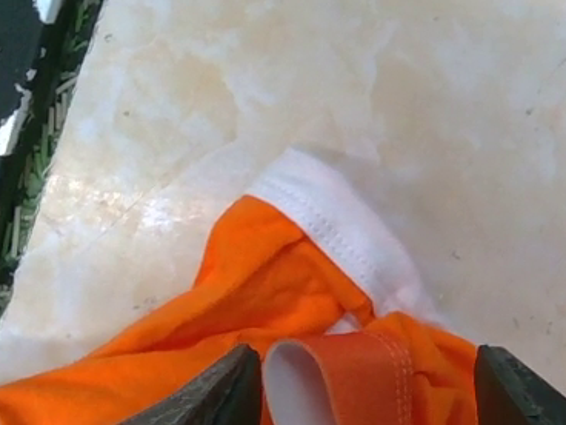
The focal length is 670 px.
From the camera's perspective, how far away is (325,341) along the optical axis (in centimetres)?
14.4

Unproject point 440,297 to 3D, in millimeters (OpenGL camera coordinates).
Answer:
(45, -24, -183)

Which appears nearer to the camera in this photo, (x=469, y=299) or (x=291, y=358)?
(x=291, y=358)

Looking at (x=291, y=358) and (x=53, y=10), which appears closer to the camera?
(x=291, y=358)

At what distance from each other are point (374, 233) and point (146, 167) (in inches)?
2.38

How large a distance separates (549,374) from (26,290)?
0.144 metres

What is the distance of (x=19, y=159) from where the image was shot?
174mm

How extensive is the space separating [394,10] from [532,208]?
0.069 meters

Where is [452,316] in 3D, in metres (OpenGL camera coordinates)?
(0.048, -0.029, -0.183)

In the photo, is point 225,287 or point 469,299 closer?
point 225,287

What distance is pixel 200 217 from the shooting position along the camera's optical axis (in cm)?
17.8

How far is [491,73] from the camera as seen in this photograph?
0.190 m

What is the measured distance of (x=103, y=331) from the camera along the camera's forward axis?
0.173m

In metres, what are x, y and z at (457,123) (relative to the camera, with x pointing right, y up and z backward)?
(0.050, 0.025, -0.188)

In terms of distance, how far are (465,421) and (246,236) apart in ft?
0.222

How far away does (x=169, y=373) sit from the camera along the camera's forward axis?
15.1 cm

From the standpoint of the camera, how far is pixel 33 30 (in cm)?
17.6

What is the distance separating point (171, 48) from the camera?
18.1 cm

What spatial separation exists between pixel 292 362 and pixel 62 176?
77mm

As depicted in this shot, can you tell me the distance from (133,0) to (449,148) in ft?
0.300

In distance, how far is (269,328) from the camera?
16.3cm
